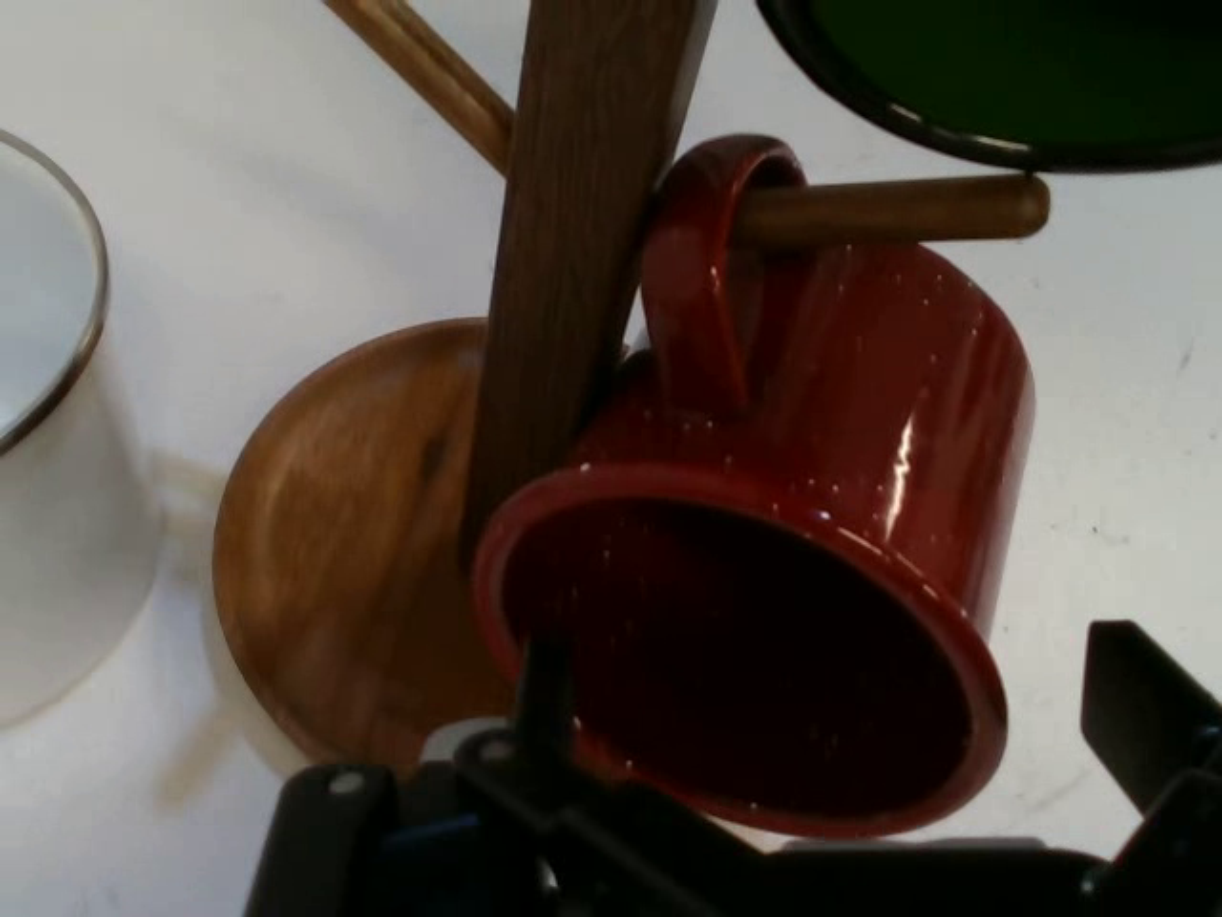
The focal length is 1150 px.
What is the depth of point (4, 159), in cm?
23.5
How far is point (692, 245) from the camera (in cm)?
18.3
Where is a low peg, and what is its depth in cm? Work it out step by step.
Location: (900, 205)
Opposite edges: (737, 219), (1050, 205)
Size in pixels = sqrt((1050 - 737)^2 + (219 - 205)^2) = 313 px
Physical size: about 4.8 cm
Depth = focal length * physical size / size in pixels = 1150 * 4.8 / 313 = 17.6 cm
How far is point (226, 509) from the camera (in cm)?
29.5
